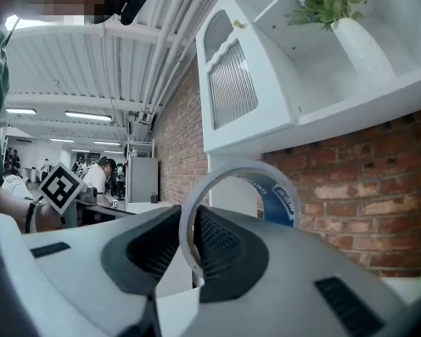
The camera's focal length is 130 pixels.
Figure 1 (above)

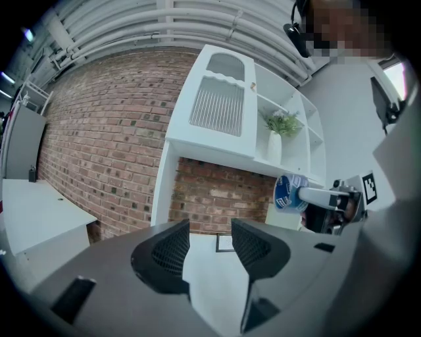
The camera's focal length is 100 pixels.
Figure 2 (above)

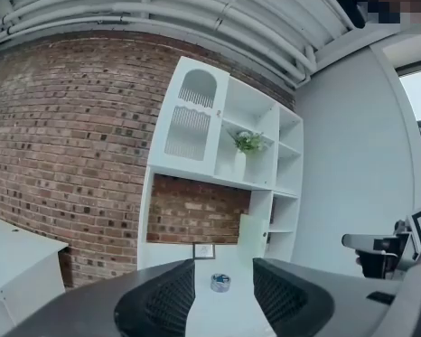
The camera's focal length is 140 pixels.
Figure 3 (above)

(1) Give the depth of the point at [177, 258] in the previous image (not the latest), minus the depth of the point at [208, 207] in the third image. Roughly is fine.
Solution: -0.9 metres
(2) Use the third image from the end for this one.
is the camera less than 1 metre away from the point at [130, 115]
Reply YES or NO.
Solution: NO
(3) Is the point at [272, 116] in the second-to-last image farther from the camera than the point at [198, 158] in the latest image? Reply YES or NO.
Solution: NO
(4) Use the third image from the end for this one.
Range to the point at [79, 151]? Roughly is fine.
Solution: 2.8 metres
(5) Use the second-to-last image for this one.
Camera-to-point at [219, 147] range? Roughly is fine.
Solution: 0.3 metres
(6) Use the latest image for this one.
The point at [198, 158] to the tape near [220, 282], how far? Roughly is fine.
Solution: 0.6 metres
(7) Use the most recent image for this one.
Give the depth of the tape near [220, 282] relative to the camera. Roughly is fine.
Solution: 0.5 metres
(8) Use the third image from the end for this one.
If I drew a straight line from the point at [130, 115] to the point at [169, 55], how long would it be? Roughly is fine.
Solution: 2.3 metres
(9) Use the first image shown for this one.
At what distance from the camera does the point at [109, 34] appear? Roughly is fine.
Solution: 0.6 metres
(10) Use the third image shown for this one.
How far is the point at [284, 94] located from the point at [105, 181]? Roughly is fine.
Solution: 2.0 metres
